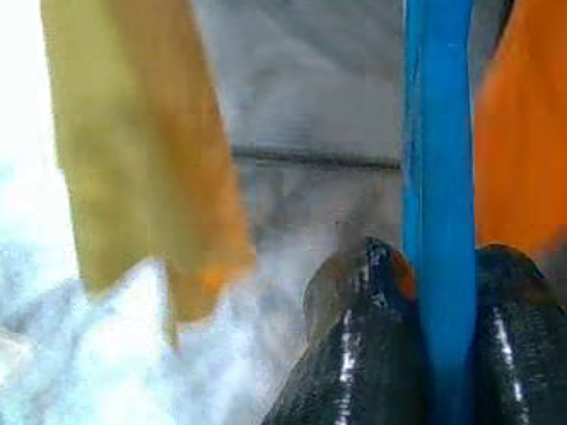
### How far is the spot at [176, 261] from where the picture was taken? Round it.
66 cm.

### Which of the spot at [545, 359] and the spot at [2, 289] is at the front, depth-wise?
The spot at [545, 359].

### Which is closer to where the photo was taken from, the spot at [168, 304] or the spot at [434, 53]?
The spot at [434, 53].

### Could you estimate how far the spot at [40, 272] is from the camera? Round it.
100 cm.

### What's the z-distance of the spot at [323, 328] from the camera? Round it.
7 cm.

